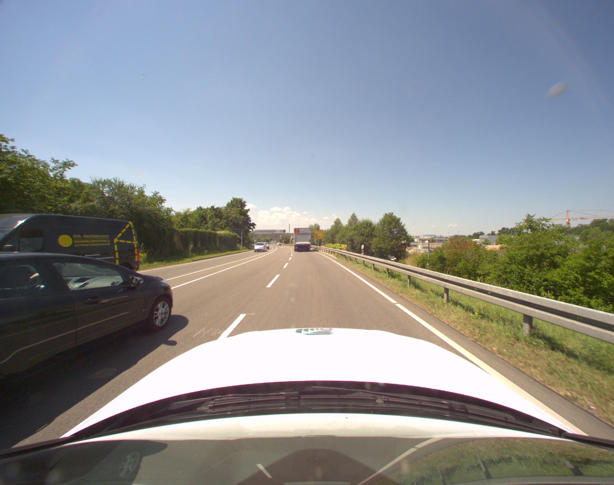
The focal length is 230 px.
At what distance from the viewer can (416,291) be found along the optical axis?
6.46m

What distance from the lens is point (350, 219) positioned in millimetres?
61098

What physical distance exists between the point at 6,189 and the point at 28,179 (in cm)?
98

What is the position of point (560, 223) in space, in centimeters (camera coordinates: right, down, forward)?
(1523, -106, 1406)

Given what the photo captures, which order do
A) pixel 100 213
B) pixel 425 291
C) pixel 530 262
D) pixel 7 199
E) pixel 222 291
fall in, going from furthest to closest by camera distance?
pixel 100 213 > pixel 530 262 > pixel 7 199 > pixel 222 291 > pixel 425 291

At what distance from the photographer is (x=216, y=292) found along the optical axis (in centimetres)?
714

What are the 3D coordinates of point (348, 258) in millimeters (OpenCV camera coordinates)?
(2877, 1286, 17587)

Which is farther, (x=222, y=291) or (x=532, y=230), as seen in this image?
(x=532, y=230)

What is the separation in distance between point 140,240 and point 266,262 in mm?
8245

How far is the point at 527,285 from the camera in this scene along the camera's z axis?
47.4 ft

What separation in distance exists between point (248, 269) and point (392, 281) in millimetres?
8132

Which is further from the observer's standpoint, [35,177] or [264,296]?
[35,177]

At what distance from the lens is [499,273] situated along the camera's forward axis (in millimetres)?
16311

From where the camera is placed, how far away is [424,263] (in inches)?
958

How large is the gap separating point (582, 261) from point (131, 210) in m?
28.3

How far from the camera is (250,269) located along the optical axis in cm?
1310

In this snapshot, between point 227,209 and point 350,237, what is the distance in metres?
29.3

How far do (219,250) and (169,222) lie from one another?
10991 mm

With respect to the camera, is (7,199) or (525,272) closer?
(7,199)

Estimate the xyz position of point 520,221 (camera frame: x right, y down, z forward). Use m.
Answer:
(14.71, -1.35, 16.13)

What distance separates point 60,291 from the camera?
2.60m

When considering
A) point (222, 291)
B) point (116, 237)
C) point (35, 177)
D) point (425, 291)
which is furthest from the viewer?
point (35, 177)

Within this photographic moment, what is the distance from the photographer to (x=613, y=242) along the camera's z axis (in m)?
9.76
